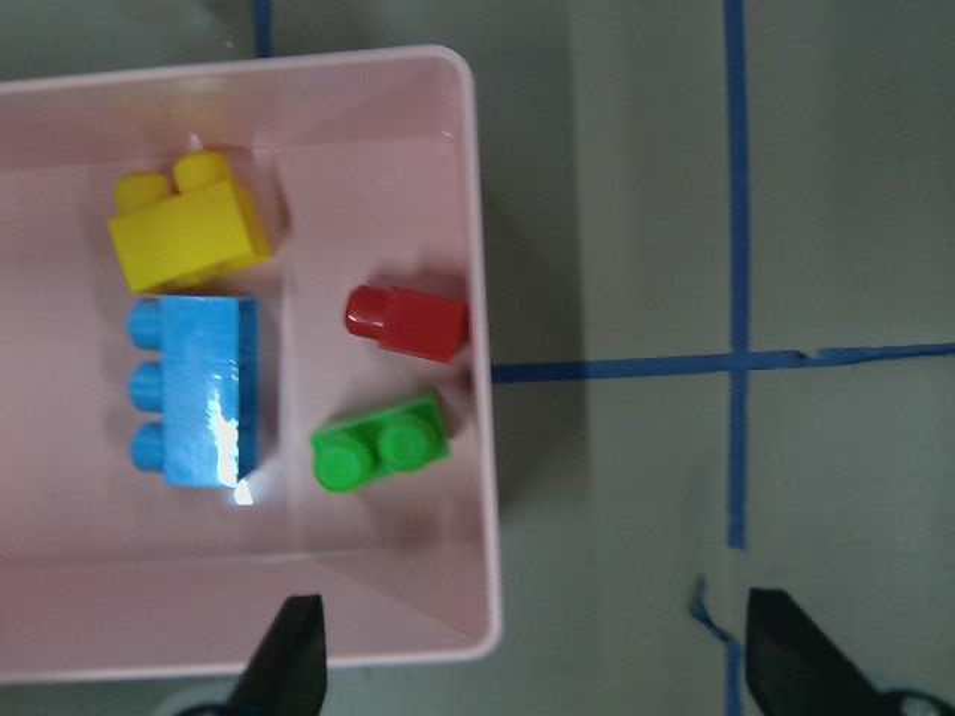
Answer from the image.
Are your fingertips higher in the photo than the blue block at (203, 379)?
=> no
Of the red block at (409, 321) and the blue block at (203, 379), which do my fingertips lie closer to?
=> red block
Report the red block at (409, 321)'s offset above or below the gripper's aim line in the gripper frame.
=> up by 5.6 cm
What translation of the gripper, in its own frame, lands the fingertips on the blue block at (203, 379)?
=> left by 14.8 cm / up by 2.7 cm / forward by 18.4 cm
